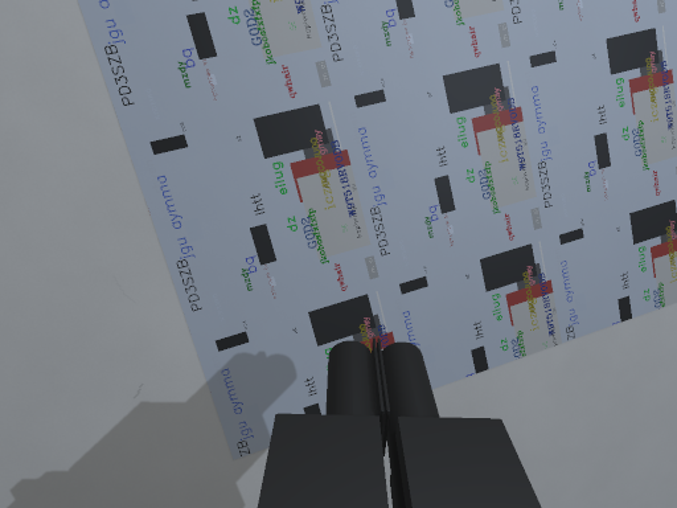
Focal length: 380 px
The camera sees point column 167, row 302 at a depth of 15.6 cm.
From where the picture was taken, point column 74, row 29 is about 14.0 cm away.
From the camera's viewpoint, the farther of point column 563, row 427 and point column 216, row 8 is point column 563, row 427.
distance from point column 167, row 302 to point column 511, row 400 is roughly 17.2 cm
